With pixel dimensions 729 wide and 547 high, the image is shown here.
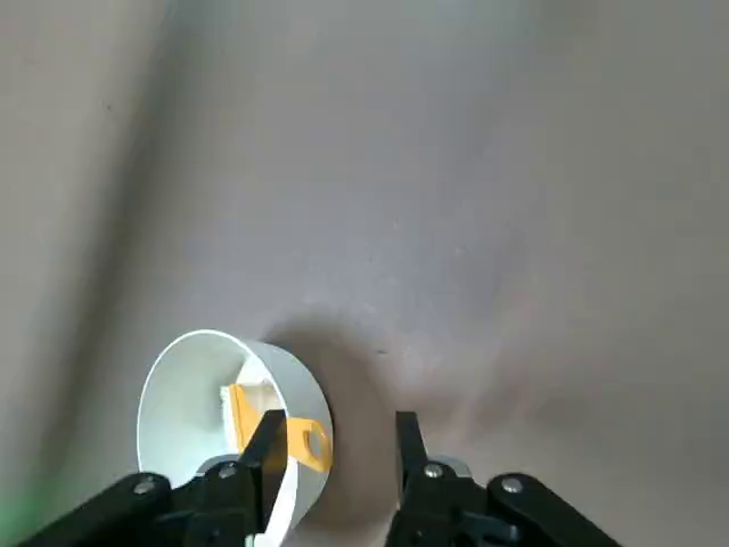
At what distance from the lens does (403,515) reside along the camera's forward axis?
83 mm

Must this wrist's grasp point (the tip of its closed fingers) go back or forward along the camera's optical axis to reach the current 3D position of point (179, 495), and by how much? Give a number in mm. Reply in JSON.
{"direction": "back", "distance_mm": 50}

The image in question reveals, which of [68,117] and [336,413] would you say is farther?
[68,117]

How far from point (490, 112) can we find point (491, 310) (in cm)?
9.0

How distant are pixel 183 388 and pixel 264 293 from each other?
0.07m

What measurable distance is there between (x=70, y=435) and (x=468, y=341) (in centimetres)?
35.9

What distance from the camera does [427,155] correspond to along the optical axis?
8.45 inches

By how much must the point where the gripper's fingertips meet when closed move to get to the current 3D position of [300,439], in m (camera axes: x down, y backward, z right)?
(0.018, -0.039, -0.021)

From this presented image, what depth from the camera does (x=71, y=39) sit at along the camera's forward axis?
1.341 feet

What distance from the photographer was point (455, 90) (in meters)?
0.21

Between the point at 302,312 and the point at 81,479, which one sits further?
the point at 81,479

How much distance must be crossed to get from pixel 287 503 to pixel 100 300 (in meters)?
0.25

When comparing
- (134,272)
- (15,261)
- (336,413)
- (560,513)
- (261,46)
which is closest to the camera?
(560,513)

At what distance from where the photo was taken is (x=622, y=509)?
0.17m

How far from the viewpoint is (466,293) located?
20.1cm

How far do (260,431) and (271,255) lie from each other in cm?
14.7

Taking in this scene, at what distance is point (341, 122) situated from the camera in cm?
24.2

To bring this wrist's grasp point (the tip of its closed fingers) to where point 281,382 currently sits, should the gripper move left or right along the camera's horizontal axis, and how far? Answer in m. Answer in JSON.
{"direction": "left", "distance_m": 0.030}

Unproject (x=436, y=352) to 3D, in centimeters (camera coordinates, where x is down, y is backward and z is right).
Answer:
(3.6, -20.6, 3.3)

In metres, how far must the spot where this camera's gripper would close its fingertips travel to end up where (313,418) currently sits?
0.06

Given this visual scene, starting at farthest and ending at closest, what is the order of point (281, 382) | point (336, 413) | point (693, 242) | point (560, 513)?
point (336, 413)
point (281, 382)
point (693, 242)
point (560, 513)

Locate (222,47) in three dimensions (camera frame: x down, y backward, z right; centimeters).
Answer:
(-15.5, -29.7, -9.7)

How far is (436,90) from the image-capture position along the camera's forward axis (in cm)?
21.4

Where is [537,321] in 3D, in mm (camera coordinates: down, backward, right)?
(19, -184, 72)

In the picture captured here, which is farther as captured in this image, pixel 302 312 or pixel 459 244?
pixel 302 312

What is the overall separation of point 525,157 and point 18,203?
1.628ft

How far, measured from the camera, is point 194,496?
9.8 centimetres
